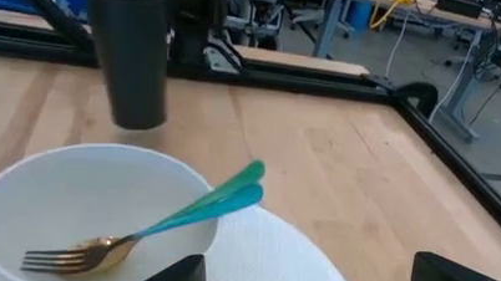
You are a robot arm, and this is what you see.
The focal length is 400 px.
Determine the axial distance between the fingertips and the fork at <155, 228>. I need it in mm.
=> 162mm
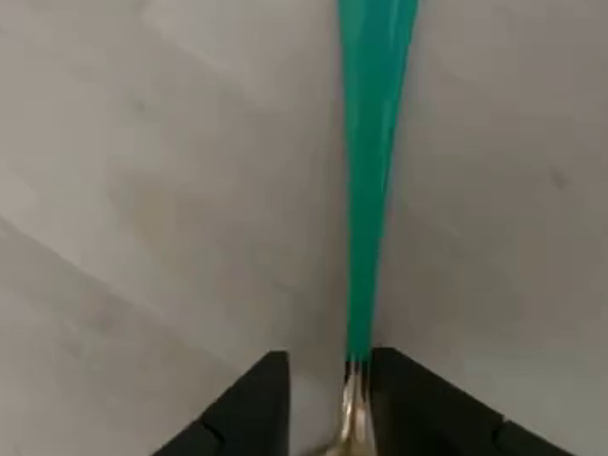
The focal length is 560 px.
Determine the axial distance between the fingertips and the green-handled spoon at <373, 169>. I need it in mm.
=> 7mm
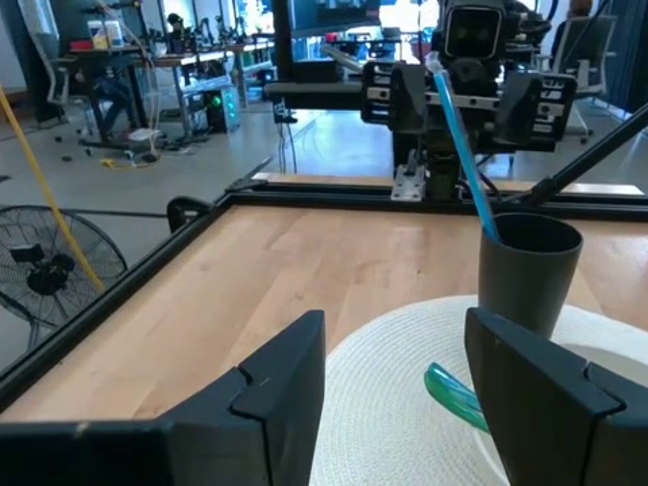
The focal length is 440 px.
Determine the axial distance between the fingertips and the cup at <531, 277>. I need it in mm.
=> 200mm
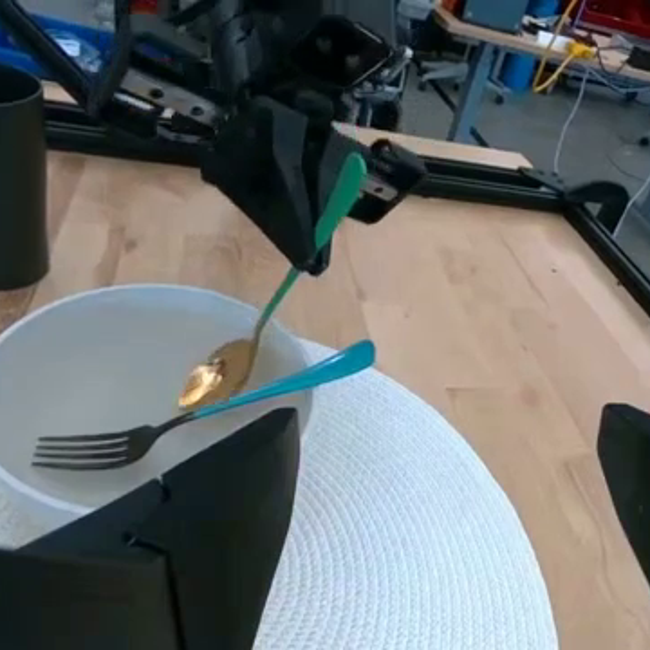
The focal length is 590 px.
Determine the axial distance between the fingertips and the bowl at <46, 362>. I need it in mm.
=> 166mm
